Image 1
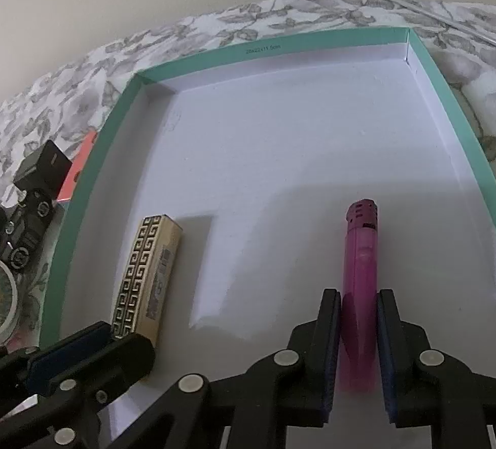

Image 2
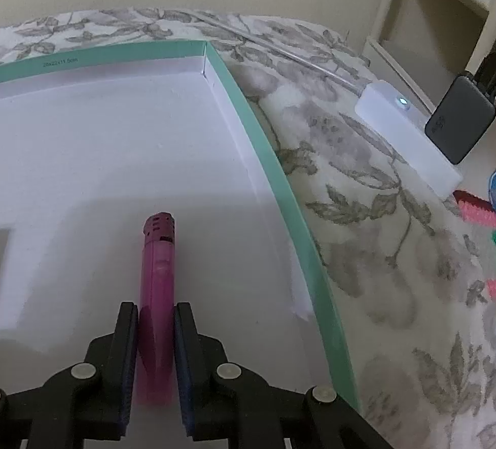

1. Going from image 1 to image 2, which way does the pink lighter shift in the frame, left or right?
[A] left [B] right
A
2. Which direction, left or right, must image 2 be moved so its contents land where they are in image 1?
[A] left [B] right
B
